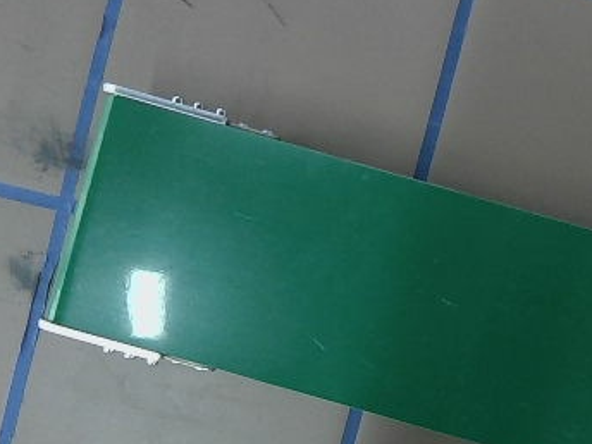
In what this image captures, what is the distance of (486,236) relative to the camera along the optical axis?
19.36 inches

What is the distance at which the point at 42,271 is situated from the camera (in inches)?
22.87

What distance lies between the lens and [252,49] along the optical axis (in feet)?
1.903

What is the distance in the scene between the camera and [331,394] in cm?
49.5

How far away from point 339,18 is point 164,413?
1.017 ft

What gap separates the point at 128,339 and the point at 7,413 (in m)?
0.142

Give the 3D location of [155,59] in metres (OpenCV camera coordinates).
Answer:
(-0.099, -0.115, 0.584)

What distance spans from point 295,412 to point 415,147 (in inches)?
8.21

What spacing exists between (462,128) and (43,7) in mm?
310

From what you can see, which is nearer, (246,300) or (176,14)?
(246,300)

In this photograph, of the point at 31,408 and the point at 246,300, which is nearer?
the point at 246,300

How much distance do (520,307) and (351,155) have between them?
0.164m

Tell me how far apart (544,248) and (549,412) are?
0.103 m

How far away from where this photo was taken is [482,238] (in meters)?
0.492

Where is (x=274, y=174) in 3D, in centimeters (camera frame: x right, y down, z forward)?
(-1.3, -2.9, 50.2)

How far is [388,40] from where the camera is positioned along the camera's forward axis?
0.575 metres

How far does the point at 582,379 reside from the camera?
484 millimetres

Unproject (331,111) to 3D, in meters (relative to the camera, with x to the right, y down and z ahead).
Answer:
(0.025, -0.079, 0.575)

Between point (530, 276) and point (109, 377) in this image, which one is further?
point (109, 377)

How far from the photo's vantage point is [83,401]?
22.63 inches

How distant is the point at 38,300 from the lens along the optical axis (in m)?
0.580
